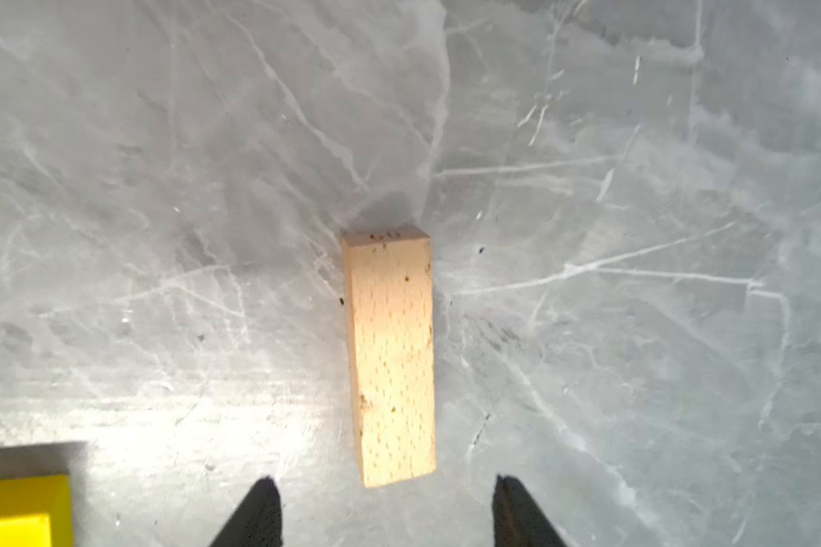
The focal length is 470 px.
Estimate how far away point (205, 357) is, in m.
0.14
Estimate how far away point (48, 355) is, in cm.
12.8
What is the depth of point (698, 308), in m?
0.19
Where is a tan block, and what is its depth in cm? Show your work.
Location: (391, 359)
Edges: (348, 350), (434, 349)
Size in the image = √((434 - 348)² + (350 - 349)²) = 86 px
Real size ≈ 2.7 cm
Depth = focal length · real size / size in the image = 470 · 2.7 / 86 = 14.8 cm
